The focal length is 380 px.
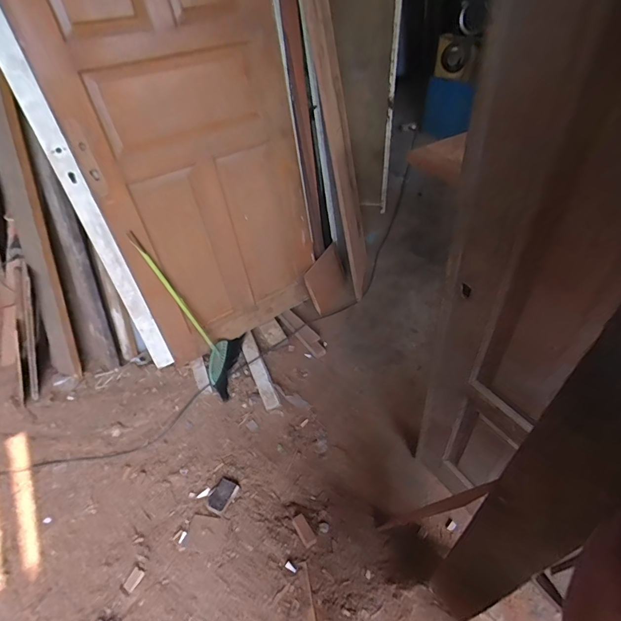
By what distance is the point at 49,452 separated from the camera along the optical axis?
1.54m

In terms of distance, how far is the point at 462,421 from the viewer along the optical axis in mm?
1017

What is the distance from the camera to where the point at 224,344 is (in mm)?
1848

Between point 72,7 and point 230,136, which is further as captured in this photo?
point 230,136

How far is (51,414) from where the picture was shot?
1674 millimetres

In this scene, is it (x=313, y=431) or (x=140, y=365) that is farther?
(x=140, y=365)

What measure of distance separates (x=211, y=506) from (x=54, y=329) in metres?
1.04

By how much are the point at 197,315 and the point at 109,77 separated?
3.067ft

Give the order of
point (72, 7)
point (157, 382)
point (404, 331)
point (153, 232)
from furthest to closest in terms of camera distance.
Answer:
point (404, 331), point (157, 382), point (153, 232), point (72, 7)

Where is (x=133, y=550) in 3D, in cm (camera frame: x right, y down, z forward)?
(-59.0, 79.7, 126.6)

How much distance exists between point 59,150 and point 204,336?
34.51 inches

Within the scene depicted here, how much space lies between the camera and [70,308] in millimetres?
1646

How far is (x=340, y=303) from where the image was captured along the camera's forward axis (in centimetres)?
219.3

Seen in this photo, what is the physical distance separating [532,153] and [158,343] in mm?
1635

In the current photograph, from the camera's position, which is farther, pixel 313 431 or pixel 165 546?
pixel 313 431

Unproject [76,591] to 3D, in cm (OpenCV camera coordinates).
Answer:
(-73.5, 88.2, 119.4)

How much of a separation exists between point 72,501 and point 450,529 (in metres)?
1.35

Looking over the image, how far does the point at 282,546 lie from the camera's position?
48.47 inches

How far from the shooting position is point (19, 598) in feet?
3.89

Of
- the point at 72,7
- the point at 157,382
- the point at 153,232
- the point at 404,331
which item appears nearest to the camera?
the point at 72,7

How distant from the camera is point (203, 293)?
172.1 centimetres

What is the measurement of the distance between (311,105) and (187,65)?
2.162 feet

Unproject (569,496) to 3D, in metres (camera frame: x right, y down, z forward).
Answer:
(0.315, 0.227, 0.463)
